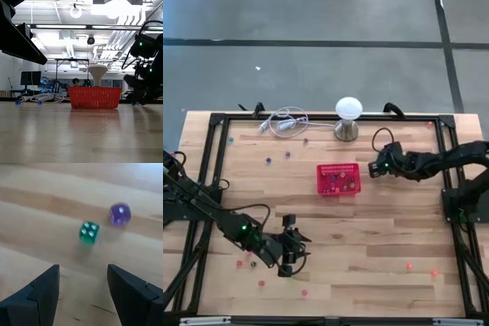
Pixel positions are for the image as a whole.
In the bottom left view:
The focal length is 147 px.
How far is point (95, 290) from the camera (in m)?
0.11
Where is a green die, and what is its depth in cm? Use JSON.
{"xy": [89, 232], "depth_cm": 11.8}
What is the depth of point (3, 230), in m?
0.14
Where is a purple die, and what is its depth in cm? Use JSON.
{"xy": [120, 214], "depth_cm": 12.2}
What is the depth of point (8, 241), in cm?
13.6
